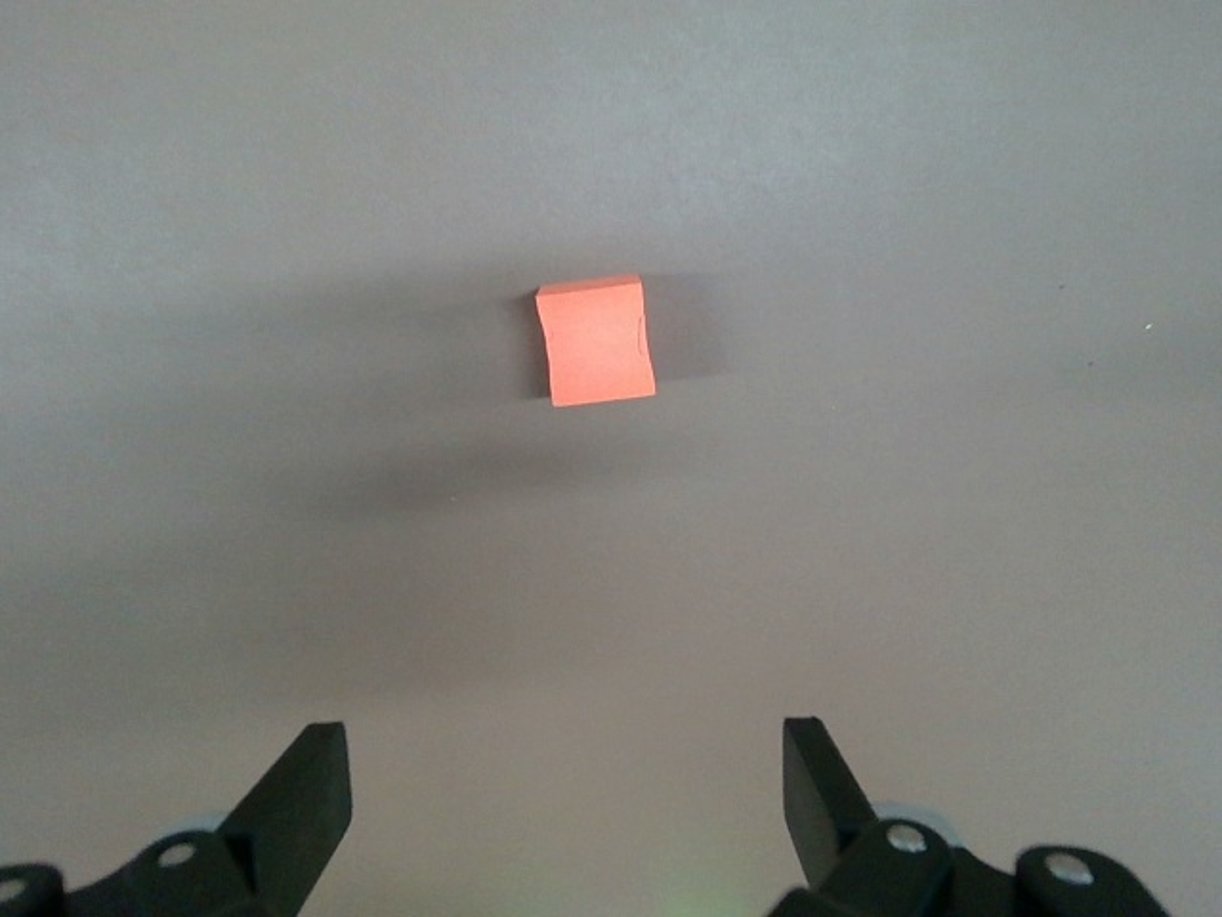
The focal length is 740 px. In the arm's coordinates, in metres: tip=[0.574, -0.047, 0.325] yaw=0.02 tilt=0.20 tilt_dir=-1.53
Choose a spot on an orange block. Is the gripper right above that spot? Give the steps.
Orange block: at (592, 319)
Where the gripper would land: (590, 397)
Gap right in the picture ≈ 0.003 m
Gap up in the picture ≈ 0.055 m
Picture right, in the arm's axes = (cos(yaw), sin(yaw)) = (cos(0.02), sin(0.02)) = (1.000, 0.020)
Picture up, in the arm's axes = (-sin(yaw), cos(yaw)) = (-0.020, 1.000)
Move = gap right × picture right + gap up × picture up = 0.003 × (1.000, 0.020) + 0.055 × (-0.020, 1.000) = (0.002, 0.055) m
Goal = tip + move = (0.574, -0.047) + (0.002, 0.055) = (0.576, 0.008) m
Distance to move = √(0.002² + 0.055²) = 0.055 m
Lined up (within 0.02 m)? 0.055 ≥ 0.02, so no
